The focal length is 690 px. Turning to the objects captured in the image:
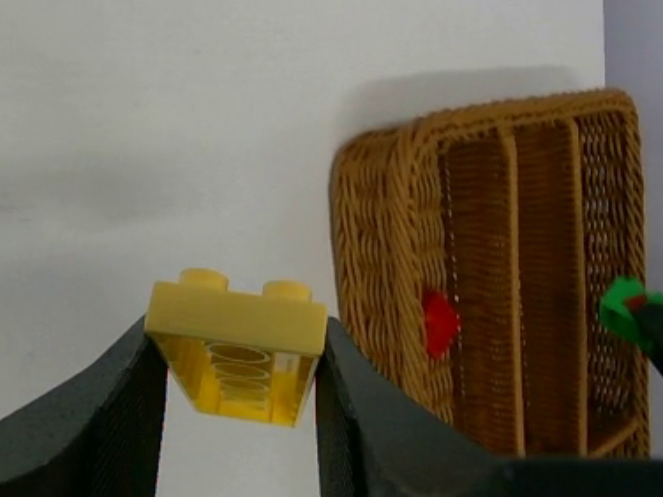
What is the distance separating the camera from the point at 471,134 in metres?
0.408

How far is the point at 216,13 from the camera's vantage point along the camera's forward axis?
344 mm

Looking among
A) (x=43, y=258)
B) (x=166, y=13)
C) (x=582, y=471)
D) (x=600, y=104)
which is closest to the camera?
(x=582, y=471)

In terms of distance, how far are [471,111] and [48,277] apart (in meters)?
0.246

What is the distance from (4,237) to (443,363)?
31.1 centimetres

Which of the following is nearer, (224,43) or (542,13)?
(224,43)

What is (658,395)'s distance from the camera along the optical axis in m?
0.713

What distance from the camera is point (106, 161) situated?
12.08 inches

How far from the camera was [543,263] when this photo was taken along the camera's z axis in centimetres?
52.1

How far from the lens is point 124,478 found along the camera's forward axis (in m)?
0.098

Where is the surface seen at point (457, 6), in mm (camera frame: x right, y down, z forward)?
(87, -168, 485)

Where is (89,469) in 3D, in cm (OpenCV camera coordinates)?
(-2.9, 2.6, 8.0)

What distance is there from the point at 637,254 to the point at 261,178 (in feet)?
1.139

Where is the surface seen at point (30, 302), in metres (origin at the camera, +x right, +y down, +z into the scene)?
(-0.129, 0.023, 0.286)

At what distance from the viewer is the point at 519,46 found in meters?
0.542

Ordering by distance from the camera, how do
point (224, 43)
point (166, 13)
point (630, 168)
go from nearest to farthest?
point (166, 13) < point (224, 43) < point (630, 168)

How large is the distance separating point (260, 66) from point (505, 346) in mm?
237

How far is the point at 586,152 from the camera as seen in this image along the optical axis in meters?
0.574

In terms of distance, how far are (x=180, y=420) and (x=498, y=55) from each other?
354mm

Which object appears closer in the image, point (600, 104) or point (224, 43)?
point (224, 43)

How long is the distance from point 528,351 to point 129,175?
0.353m

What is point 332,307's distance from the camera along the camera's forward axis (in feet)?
1.363
